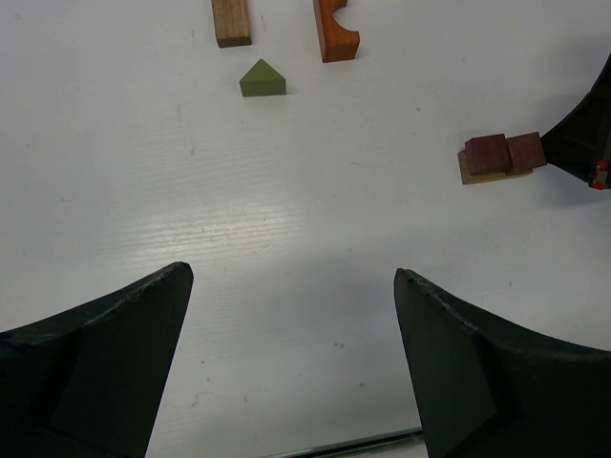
Counting objects from the left edge of the photo, would the dark brown cube seen at (487, 153) be counted before the olive-green triangle? Answer in JSON.
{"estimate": "no"}
If the dark brown cube seen at (487, 153) and the olive-green triangle traded places, would the olive-green triangle then be on the right or left of the dark brown cube seen at (487, 153) in the photo? Answer in JSON.
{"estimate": "right"}
